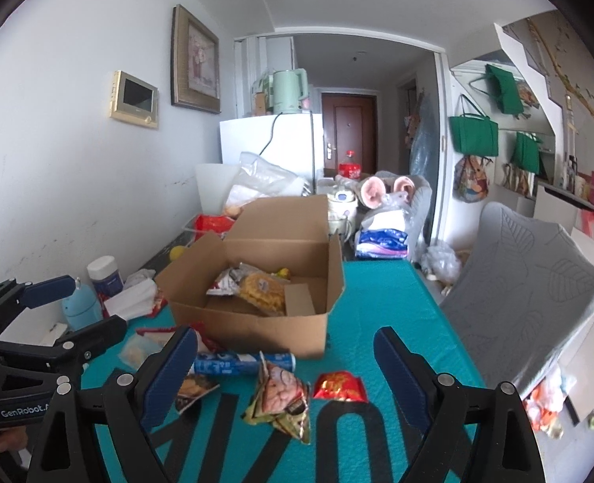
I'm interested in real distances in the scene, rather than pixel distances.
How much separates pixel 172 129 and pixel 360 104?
356.3 centimetres

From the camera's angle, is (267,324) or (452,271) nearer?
(267,324)

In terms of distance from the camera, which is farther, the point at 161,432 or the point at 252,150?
the point at 252,150

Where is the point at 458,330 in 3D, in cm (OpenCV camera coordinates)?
(41.6, 21.7, 49.2)

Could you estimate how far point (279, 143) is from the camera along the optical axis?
111.2 cm

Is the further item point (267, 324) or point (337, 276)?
point (337, 276)

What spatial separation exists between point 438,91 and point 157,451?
93.68 inches

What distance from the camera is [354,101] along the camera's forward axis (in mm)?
3459

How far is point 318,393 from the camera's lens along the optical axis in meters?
0.245

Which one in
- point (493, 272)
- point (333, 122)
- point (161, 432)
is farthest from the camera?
point (333, 122)

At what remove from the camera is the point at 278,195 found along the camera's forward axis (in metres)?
0.738

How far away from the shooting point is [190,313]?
12.14 inches

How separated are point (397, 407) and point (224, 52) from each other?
1.862m

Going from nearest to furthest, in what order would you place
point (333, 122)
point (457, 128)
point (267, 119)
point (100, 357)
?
point (100, 357) → point (267, 119) → point (457, 128) → point (333, 122)

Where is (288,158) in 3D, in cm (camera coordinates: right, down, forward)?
(-4.0, -40.6, 114.4)

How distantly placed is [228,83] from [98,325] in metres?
1.719

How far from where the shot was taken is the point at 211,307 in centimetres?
43.3

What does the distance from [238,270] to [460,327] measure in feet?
1.840

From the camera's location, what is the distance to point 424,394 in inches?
2.41

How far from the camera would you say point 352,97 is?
343.6 centimetres

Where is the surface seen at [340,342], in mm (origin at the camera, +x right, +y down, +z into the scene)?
(70, 155, 353)

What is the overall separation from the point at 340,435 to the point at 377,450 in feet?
0.159

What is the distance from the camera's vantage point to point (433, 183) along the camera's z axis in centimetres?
184.8
